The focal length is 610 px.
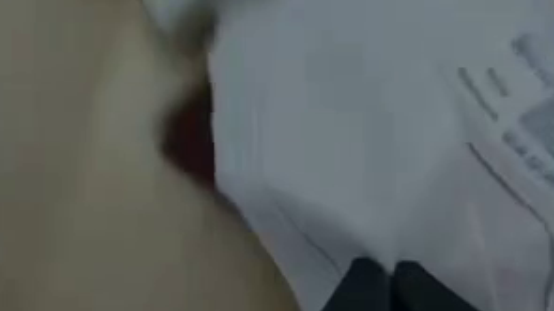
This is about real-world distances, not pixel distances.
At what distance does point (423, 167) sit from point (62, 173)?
119mm

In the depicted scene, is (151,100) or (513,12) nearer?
(513,12)

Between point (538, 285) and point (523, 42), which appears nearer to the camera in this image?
point (538, 285)

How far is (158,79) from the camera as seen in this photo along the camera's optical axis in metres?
0.21

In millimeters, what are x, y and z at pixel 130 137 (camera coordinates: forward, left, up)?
(206, 47, 6)

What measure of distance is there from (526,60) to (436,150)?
0.04 m

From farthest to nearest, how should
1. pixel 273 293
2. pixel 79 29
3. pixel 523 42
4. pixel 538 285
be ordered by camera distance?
1. pixel 79 29
2. pixel 273 293
3. pixel 523 42
4. pixel 538 285

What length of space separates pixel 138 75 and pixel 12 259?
71 millimetres

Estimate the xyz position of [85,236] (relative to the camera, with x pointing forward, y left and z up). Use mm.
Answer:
(195, 59, -26)

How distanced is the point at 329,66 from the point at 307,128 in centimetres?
2.1

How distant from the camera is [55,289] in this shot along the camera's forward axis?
19.0 cm

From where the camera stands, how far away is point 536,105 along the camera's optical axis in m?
0.15

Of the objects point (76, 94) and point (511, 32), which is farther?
point (76, 94)

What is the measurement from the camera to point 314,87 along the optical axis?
6.19 inches

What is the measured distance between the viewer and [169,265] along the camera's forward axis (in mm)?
192

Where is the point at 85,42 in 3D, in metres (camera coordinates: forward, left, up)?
(0.217, 0.065, 0.038)

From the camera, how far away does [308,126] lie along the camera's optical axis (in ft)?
0.49

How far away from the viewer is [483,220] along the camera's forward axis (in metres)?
0.14

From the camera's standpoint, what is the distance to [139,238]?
19.5 centimetres

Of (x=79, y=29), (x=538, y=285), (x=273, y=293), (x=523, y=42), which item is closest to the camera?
(x=538, y=285)

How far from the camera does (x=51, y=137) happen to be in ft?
0.68

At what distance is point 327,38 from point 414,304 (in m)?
0.10

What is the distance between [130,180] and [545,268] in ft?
0.42
